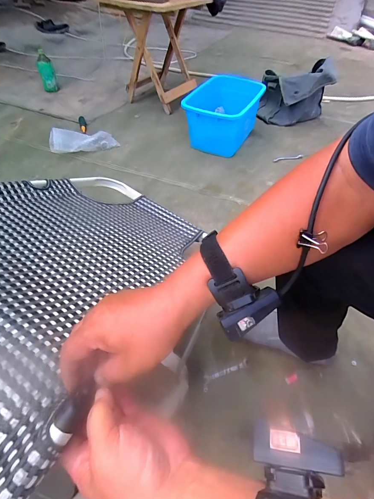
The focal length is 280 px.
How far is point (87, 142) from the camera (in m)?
1.164
